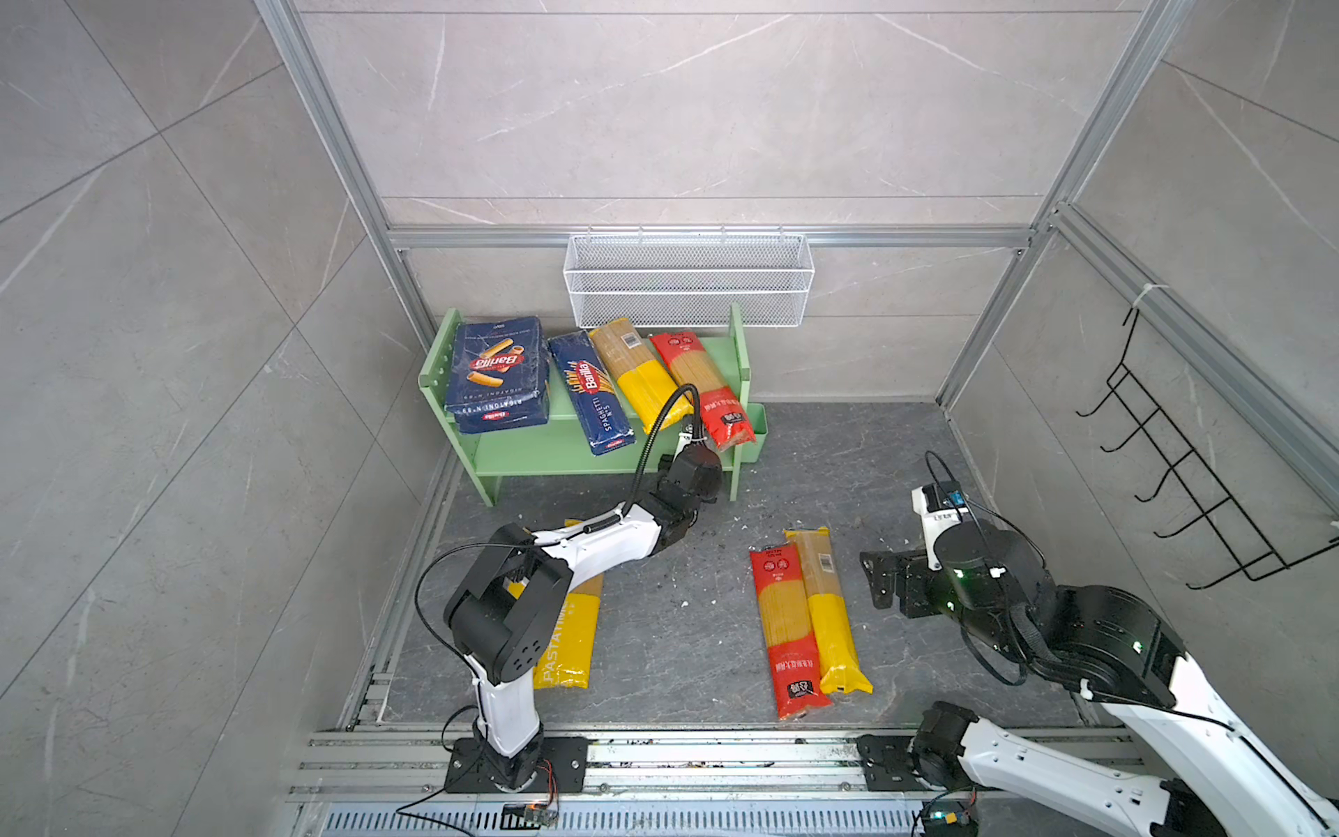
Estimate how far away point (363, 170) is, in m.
0.848
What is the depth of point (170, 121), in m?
0.557
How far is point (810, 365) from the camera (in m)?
1.188
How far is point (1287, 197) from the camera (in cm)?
57.6
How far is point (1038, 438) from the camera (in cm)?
97.1
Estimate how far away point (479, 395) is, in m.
0.773
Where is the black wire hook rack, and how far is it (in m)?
(1259, 559), 0.591 m
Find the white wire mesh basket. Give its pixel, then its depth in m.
(604, 289), 0.952 m
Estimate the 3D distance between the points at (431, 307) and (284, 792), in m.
0.854
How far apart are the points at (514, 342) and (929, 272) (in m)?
0.802
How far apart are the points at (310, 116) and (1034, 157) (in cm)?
114.8
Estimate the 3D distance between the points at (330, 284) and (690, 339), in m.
0.588
